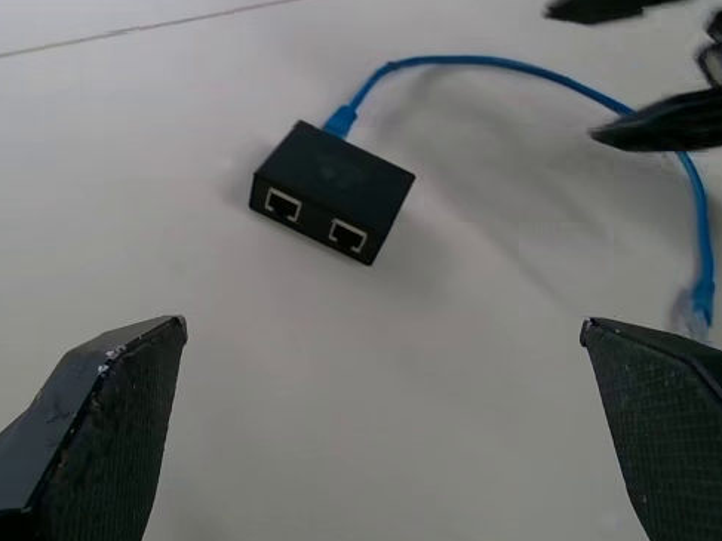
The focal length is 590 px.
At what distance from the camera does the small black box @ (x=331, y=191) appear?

218 millimeters.

